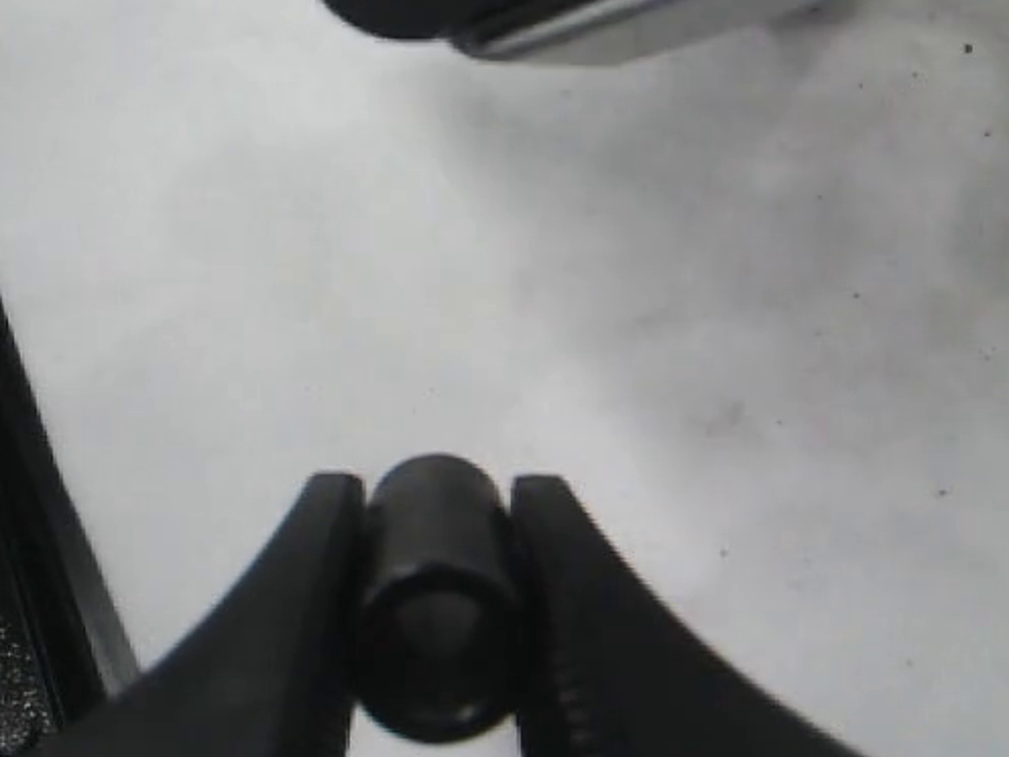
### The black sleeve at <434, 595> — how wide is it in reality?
About 0.016 m.

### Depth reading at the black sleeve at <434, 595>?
About 0.093 m.

